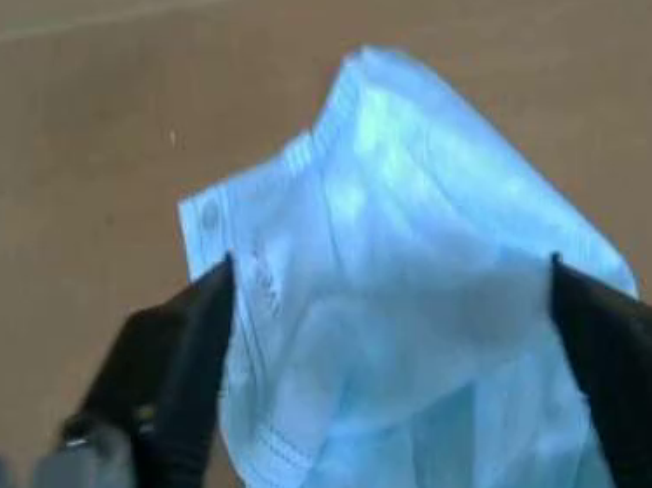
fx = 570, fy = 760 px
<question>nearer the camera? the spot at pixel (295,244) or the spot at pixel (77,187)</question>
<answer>The spot at pixel (295,244).</answer>
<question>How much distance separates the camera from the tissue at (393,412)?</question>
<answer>5.7 inches.</answer>
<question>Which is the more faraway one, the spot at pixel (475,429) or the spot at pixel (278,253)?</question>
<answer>The spot at pixel (278,253).</answer>
